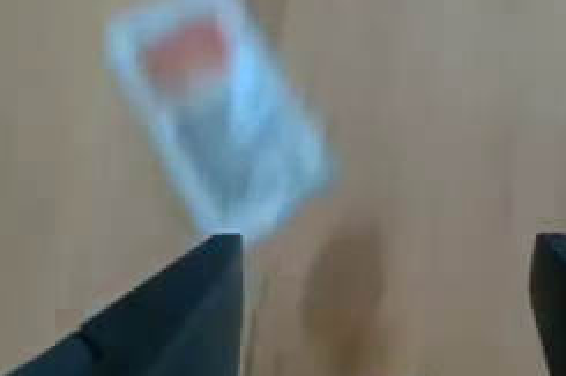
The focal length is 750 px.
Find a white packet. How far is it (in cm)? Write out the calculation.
Pixel: (234, 132)
Endpoints: (158, 144), (281, 76)
Apparent size = √((281 - 158)² + (144 - 76)²) = 141 px
Physical size ≈ 3.2 cm
Distance = focal length · physical size / apparent size = 750 · 3.2 / 141 = 17.0 cm
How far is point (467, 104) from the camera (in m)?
0.173
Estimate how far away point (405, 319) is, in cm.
16.0
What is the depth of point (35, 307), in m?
0.159
